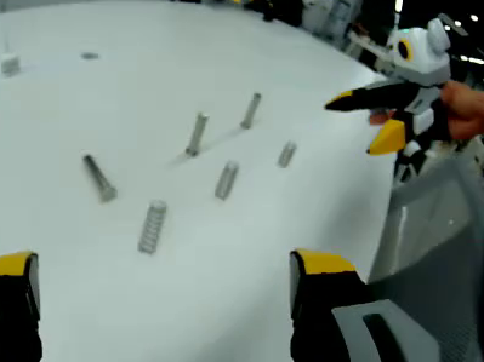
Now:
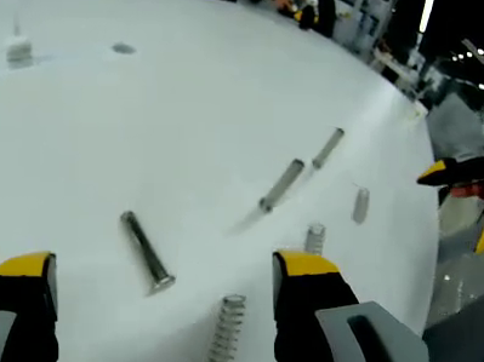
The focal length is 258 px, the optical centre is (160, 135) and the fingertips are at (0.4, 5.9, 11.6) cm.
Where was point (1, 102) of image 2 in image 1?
[1, 101]
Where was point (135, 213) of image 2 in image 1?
[92, 157]
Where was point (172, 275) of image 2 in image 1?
[114, 187]
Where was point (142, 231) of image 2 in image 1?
[96, 164]
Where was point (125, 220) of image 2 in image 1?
[84, 159]
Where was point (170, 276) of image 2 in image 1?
[112, 187]
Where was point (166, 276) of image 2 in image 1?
[109, 186]
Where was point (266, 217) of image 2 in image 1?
[192, 159]
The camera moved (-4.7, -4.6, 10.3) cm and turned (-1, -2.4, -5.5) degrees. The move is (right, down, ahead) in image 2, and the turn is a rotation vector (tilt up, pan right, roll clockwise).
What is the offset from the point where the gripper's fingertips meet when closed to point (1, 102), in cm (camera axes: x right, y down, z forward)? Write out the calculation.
In image 1: (1, 101)
Lens distortion: too large to triangulate
Depth ≈ 24.4 cm
Right of the camera ≈ -17.5 cm
Down from the camera ≈ -3.7 cm
From the fingertips = (right, down, depth) − fingertips = (-17.5, -3.7, 24.4) − (0.4, 5.9, 11.6) = (-17.9, -9.6, 12.8) cm
Between the fingers? no
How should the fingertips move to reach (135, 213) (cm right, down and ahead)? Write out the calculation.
In image 1: (92, 157)
Lens distortion: small
With the camera's turn undone = (92, 157) rotated by (1, 2.4, 5.5) degrees = (102, 146)
Parallax in y = 146 − 213 = -67 px
Pixels from centre = 146 − 135 = 11 px
Depth = (focal length × move down − pixels from centre × move ahead) / parallax = (258 × (-4.6) − 11 × 10.3) / (-67) = (-1186.8 − 113.3) / (-67) = -1300.1 / (-67) = 19.4 cm
Right of the camera ≈ -2.0 cm
Down from the camera ≈ 6.1 cm
From the fingertips = (right, down, depth) − fingertips = (-2.0, 6.1, 19.4) − (0.4, 5.9, 11.6) = (-2.4, 0.2, 7.8) cm
Between the fingers? no
